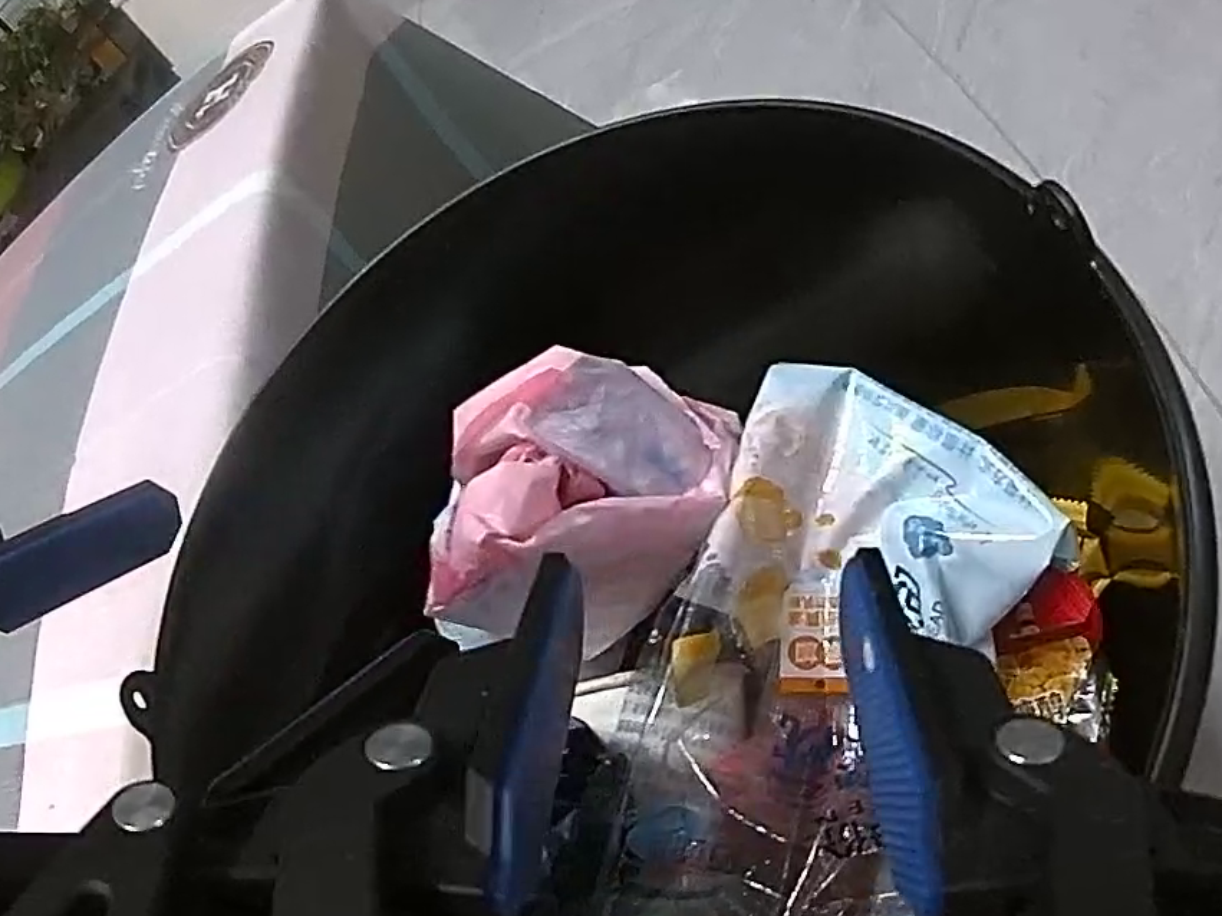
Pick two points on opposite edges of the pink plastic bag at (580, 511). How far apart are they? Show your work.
Physical span ≈ 4.8 cm
Opposite edges: (454, 483), (702, 538)
Apparent span = √((702 − 454)² + (538 − 483)²) = 254 px
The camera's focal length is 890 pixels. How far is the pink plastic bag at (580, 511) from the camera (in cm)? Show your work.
Depth = focal length × physical span ÷ apparent span = 890 × 4.8 ÷ 254 = 16.8 cm
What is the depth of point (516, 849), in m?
0.071
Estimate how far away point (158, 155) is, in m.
0.401
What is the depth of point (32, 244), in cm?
45.4
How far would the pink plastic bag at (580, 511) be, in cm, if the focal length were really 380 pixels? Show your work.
Depth = focal length × physical span ÷ apparent span = 380 × 4.8 ÷ 254 = 7.2 cm
